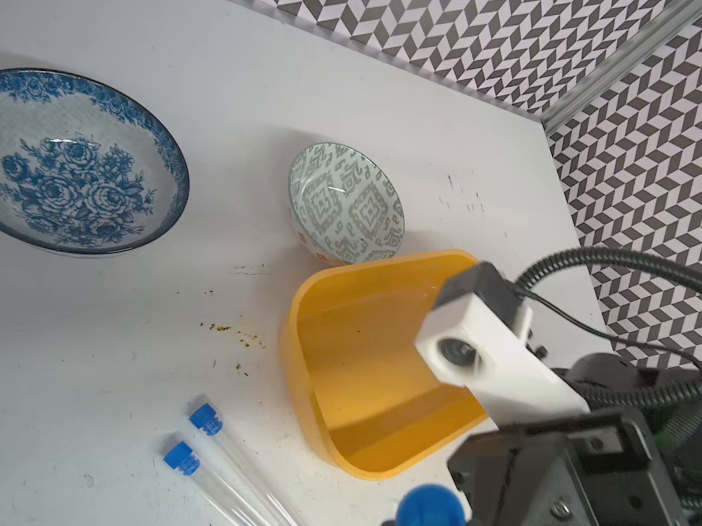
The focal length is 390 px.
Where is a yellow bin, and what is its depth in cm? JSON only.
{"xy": [379, 414], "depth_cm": 39.9}
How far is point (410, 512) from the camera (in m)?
0.09
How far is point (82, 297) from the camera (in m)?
0.28
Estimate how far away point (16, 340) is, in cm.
25.4
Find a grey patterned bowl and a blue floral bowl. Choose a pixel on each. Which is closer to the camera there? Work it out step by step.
Grey patterned bowl: at (348, 219), depth ≈ 42.3 cm
Blue floral bowl: at (56, 158), depth ≈ 27.9 cm
Compare the depths: 27.9 < 42.3
Answer: blue floral bowl
